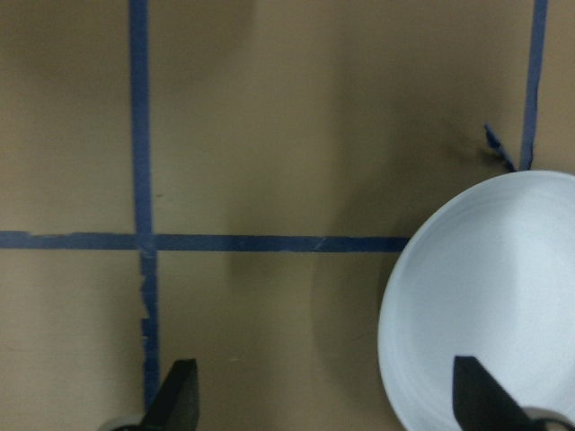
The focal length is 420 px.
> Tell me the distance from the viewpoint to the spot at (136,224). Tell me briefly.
The depth at the spot at (136,224) is 24.1 centimeters.
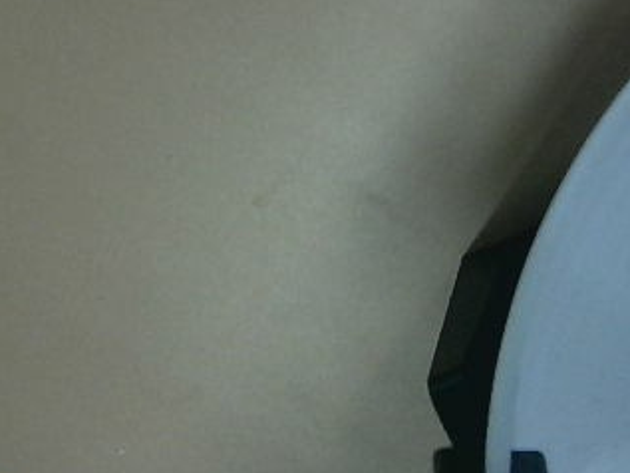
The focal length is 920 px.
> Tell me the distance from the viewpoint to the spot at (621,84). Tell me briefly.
The depth at the spot at (621,84) is 21.3 centimeters.
